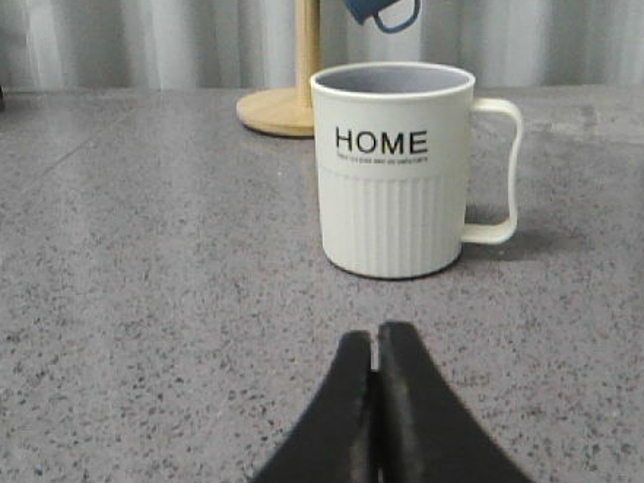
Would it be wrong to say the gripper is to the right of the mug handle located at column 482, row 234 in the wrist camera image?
yes
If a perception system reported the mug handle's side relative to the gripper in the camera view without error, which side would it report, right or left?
right
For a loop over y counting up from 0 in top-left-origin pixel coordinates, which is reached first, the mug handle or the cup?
the cup
